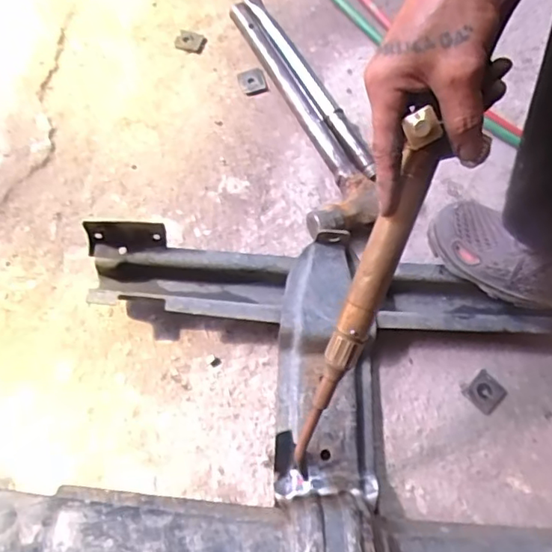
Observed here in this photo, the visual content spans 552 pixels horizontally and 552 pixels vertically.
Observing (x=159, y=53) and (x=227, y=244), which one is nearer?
(x=227, y=244)

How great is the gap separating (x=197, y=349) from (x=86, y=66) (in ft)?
1.349

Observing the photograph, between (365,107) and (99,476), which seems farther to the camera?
(365,107)

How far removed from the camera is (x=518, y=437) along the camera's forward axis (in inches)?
21.64

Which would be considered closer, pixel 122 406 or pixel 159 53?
pixel 122 406

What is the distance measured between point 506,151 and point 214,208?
0.371m

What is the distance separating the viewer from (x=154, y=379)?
56.0 cm

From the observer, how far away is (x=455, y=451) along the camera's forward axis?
0.538 metres

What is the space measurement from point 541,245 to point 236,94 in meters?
0.415

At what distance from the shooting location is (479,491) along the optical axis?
0.524 meters

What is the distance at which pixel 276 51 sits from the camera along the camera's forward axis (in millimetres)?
699

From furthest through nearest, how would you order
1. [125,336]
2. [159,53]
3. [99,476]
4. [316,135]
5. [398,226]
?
[159,53]
[316,135]
[125,336]
[99,476]
[398,226]

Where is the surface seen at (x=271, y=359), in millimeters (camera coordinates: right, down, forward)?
(-4, 86, 570)

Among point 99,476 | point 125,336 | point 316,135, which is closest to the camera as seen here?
point 99,476

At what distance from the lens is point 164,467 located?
20.79 inches

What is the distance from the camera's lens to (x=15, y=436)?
53.3 cm

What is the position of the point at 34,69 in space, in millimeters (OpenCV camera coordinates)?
(-302, -258, 692)

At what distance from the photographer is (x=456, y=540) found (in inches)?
18.13

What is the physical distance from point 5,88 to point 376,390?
55.7cm

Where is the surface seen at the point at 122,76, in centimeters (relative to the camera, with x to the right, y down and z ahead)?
(-19.7, -25.5, 70.9)

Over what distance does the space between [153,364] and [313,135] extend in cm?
32.1

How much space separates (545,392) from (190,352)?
36.8 centimetres

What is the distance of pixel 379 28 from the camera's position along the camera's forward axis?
0.753 meters
